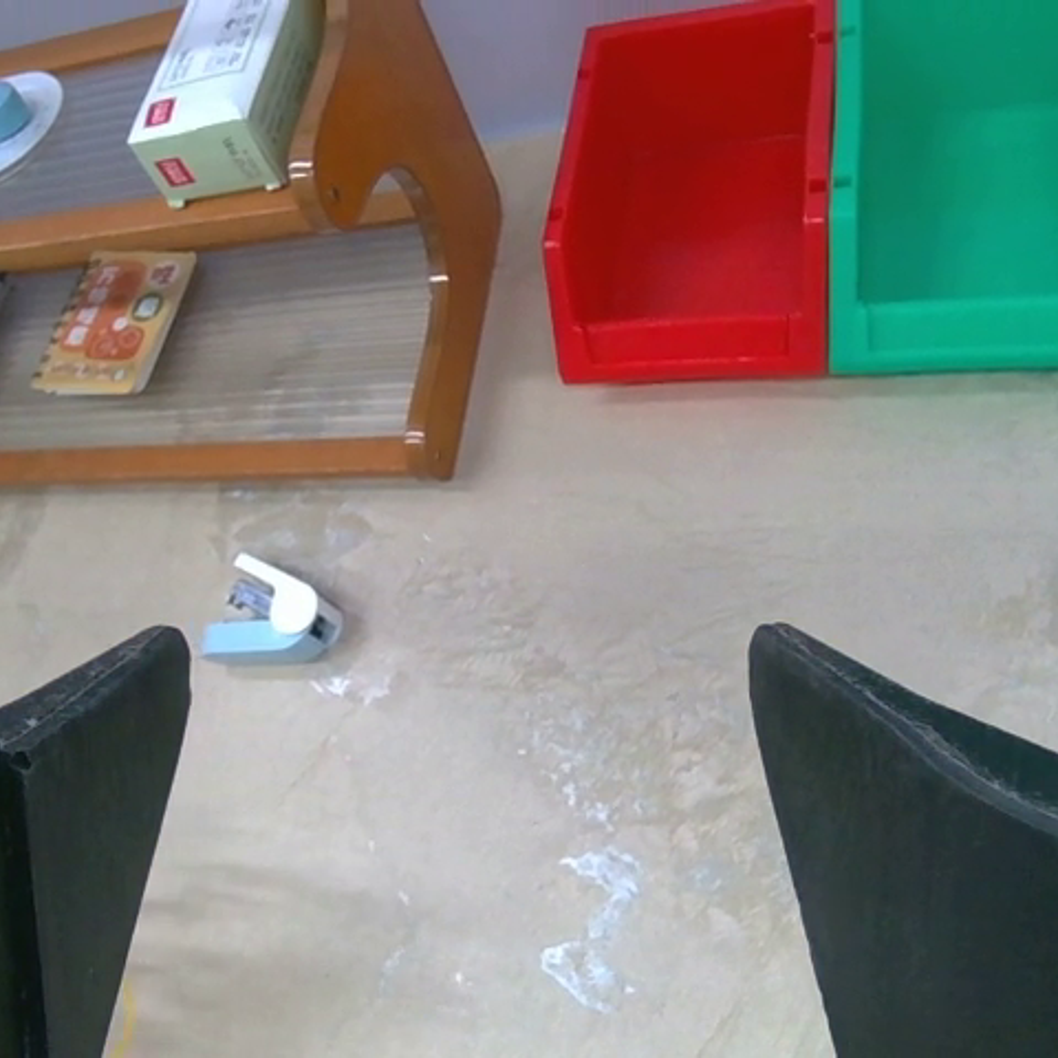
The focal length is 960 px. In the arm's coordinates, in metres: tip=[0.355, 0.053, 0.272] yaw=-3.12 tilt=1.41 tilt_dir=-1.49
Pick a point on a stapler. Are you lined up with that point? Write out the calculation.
Stapler: at (292, 629)
Where the gripper would land if lowered straight down: (707, 894)
Gap right in the picture ≈ -0.172 m
Gap up in the picture ≈ 0.122 m
Picture right, in the arm's axes = (cos(yaw), sin(yaw)) = (cos(-3.12), sin(-3.12)) = (-1.000, -0.022)
Picture up, in the arm's axes = (-sin(yaw), cos(yaw)) = (0.022, -1.000)
Move = gap right × picture right + gap up × picture up = -0.172 × (-1.000, -0.022) + 0.122 × (0.022, -1.000) = (0.175, -0.118) m
Target = tip + move = (0.355, 0.053) + (0.175, -0.118) = (0.530, -0.065) m
Distance to move = √(0.175² + (-0.118)²) = 0.211 m
Lined up (within 0.02 m)? 0.211 ≥ 0.02, so no
